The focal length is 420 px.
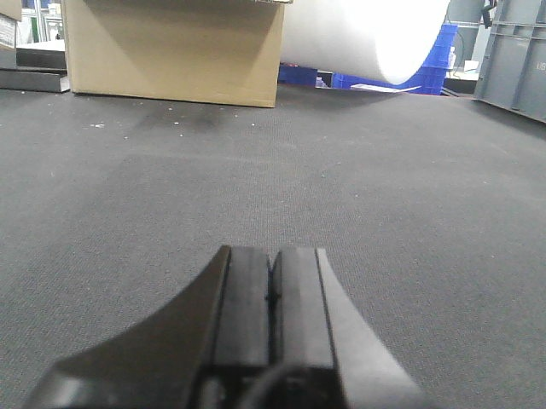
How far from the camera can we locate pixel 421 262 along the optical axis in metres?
0.40

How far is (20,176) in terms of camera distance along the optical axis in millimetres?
495

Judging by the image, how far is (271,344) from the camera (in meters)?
0.08

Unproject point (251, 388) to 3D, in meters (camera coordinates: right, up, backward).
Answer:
(-0.002, -0.035, -0.073)

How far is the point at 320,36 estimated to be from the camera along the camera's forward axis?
105.3 cm

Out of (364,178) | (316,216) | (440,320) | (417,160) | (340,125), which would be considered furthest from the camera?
(340,125)

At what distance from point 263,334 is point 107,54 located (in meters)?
0.90

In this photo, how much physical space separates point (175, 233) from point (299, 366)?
343mm

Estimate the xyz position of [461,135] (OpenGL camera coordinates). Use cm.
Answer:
(40.0, 10.1, -85.7)

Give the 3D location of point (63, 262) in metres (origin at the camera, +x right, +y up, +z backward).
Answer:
(-0.162, -0.062, -0.346)

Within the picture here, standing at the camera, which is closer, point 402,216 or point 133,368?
point 133,368

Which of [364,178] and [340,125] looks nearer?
[364,178]

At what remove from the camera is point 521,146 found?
0.82 m

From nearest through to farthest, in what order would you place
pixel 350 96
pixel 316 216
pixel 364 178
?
pixel 316 216 < pixel 364 178 < pixel 350 96

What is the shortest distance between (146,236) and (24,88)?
0.68 metres

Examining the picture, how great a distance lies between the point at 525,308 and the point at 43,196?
18.44 inches

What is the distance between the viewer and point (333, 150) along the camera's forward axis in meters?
0.70

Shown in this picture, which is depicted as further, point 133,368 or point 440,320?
point 440,320

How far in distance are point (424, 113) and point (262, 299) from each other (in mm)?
1027

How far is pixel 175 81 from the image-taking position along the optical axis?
0.90 m

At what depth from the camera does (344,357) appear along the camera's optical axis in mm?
72

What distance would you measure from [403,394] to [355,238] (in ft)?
1.22

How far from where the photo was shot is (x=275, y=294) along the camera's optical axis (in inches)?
3.67
